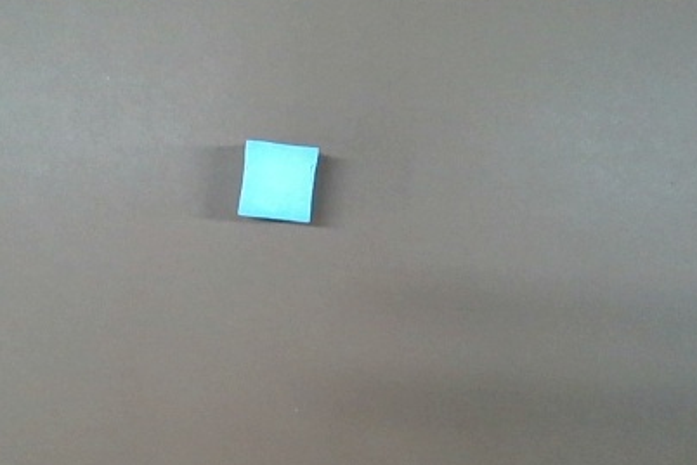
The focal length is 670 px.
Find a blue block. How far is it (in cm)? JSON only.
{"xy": [276, 193], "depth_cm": 55.3}
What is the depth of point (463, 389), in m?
0.638
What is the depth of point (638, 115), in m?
0.592
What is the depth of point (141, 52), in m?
0.597
